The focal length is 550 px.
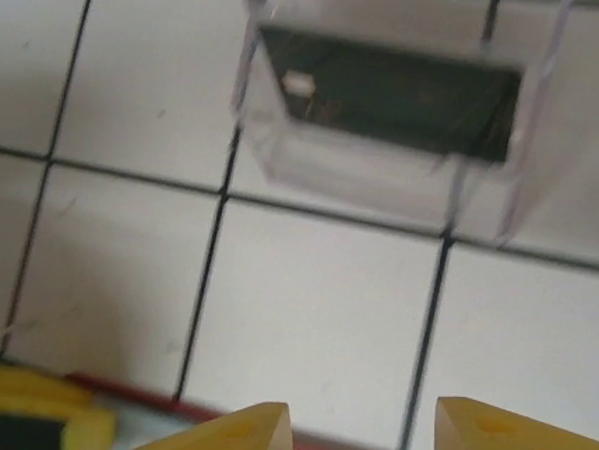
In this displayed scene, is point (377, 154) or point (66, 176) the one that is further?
point (66, 176)

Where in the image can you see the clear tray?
(539, 67)

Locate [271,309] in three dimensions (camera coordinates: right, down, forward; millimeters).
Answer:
(-11, 35, 234)

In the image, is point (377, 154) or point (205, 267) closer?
point (377, 154)

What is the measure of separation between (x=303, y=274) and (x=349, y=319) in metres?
0.03

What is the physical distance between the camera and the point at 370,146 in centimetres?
22.4

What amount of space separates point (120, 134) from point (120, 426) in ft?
0.43

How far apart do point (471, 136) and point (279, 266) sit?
0.10m

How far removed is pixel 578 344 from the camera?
0.19m

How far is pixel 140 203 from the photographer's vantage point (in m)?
0.26

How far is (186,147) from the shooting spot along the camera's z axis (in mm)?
257

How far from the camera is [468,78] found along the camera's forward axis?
16.6 centimetres

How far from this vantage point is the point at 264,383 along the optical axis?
0.760ft

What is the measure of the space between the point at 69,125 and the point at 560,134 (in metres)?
0.23

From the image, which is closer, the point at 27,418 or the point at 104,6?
the point at 27,418

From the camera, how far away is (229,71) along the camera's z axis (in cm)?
25.4

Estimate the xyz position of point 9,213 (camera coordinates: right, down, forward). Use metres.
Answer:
(-0.145, -0.006, 0.290)

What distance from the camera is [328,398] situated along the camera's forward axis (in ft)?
0.73
